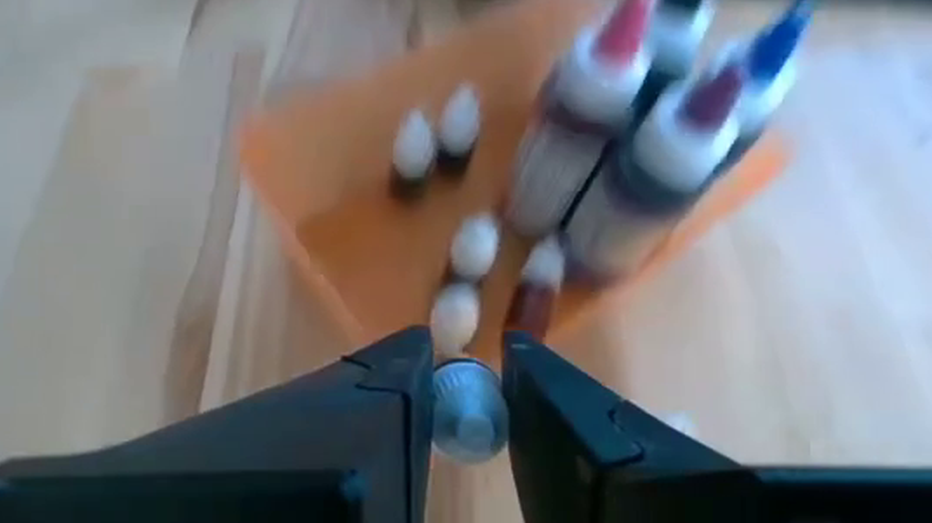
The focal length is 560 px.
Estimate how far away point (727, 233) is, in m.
0.271
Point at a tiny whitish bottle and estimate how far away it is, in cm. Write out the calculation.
Position in the image: (463, 416)
Edge pixels: (469, 463), (472, 360)
Apparent size = sqrt((472 - 469)^2 + (463 - 360)^2) = 103 px
Actual size ≈ 1.7 cm
Distance = focal length * actual size / apparent size = 560 * 1.7 / 103 = 9.2 cm
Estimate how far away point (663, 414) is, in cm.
22.6
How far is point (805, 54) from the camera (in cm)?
33.9
